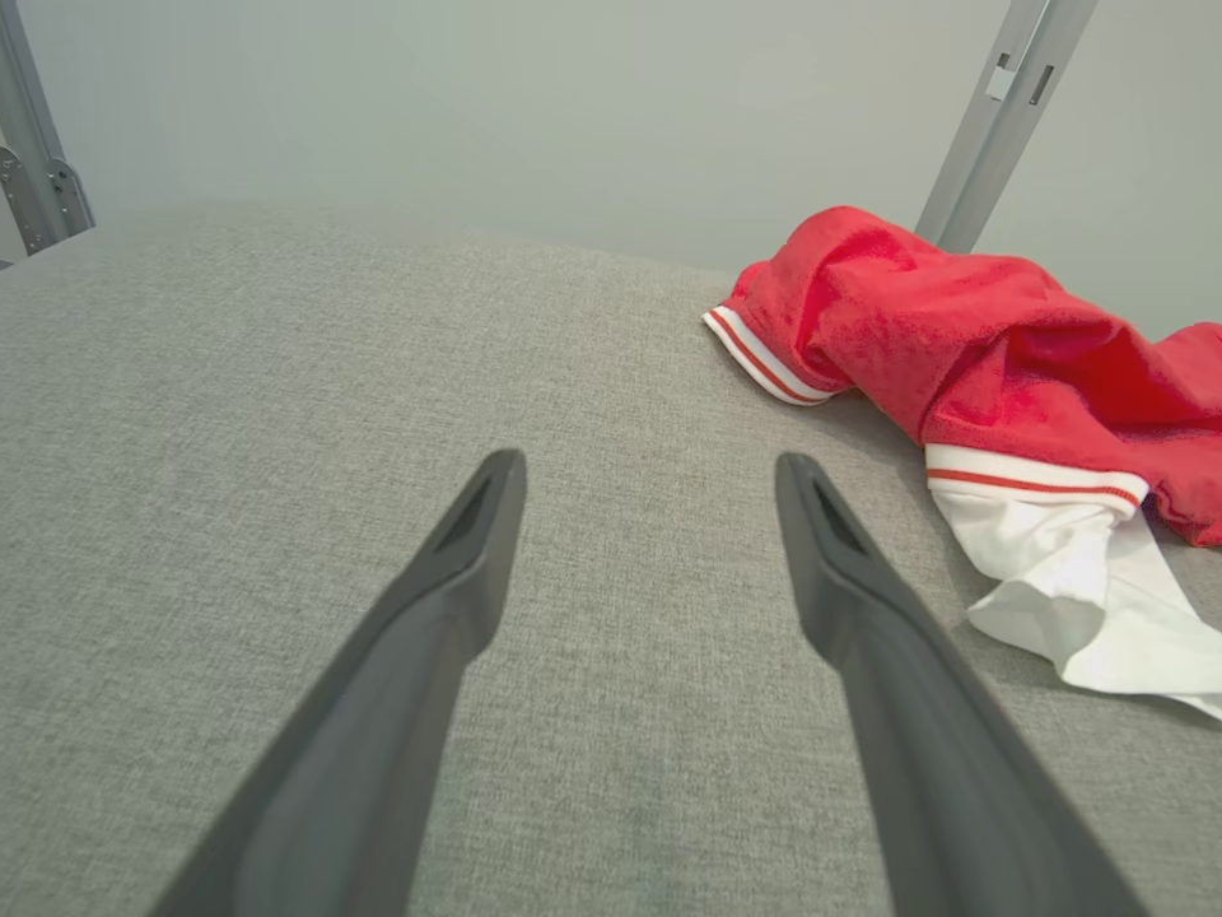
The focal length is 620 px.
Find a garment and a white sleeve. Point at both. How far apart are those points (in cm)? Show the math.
Garment: pixel (870, 322), depth ≈ 23.5 cm
White sleeve: pixel (1085, 606), depth ≈ 17.1 cm
Gap in the image plane ≈ 9.9 cm
Depth gap = 23.5 − 17.1 = 6.4 cm
Distance = √(gap in the image plane² + depth gap²) = √(9.9² + 6.4²) = 11.8 cm
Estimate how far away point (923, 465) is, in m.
0.26
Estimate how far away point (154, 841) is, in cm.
12.9
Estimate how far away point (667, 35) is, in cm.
56.6
